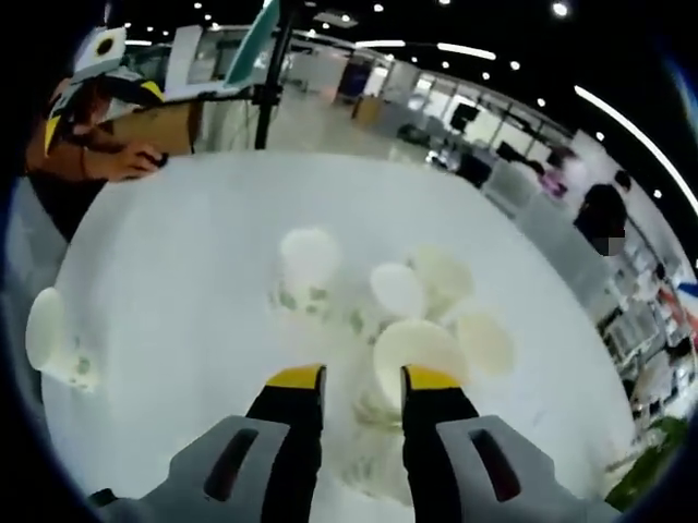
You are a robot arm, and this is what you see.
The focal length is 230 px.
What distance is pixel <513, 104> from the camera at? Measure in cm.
around 363.0 cm
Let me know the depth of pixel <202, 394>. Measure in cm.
around 13.4 cm
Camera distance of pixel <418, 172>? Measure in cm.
around 69.1 cm
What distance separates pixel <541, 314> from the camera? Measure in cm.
around 37.7 cm
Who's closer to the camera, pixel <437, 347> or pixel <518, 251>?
pixel <437, 347>
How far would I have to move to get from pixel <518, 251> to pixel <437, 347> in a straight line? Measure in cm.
around 57.4 cm
